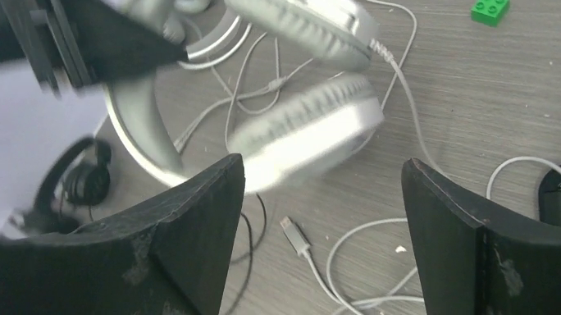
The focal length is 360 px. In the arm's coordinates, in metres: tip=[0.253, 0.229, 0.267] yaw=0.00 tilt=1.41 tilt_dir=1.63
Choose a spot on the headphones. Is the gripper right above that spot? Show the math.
Headphones: pixel (298, 140)
Going straight down, the gripper lands at: (420, 258)
Gap right in the picture ≈ -0.038 m
Gap up in the picture ≈ 0.044 m
Picture right, in the arm's axes = (cos(yaw), sin(yaw)) = (cos(0.00), sin(0.00)) = (1.000, 0.000)
Picture up, in the arm's axes = (-sin(yaw), cos(yaw)) = (0.000, 1.000)
Move = gap right × picture right + gap up × picture up = -0.038 × (1.000, 0.000) + 0.044 × (0.000, 1.000) = (-0.038, 0.044) m
New position = tip + move = (0.253, 0.229) + (-0.038, 0.044) = (0.215, 0.273) m
Length of the move = √((-0.038)² + 0.044²) = 0.058 m
Lined up (within 0.02 m)? 0.058 ≥ 0.02, so no
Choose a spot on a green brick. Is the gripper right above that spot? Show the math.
Green brick: pixel (490, 7)
Going straight down, the gripper lands at: (420, 258)
Gap right in the picture ≈ 0.125 m
Gap up in the picture ≈ 0.269 m
Picture right, in the arm's axes = (cos(yaw), sin(yaw)) = (cos(0.00), sin(0.00)) = (1.000, 0.000)
Picture up, in the arm's axes = (-sin(yaw), cos(yaw)) = (0.000, 1.000)
Move = gap right × picture right + gap up × picture up = 0.125 × (1.000, 0.000) + 0.269 × (0.000, 1.000) = (0.125, 0.269) m
New position = tip + move = (0.253, 0.229) + (0.125, 0.269) = (0.378, 0.498) m
Length of the move = √(0.125² + 0.269²) = 0.297 m
Lined up (within 0.02 m)? 0.297 ≥ 0.02, so no
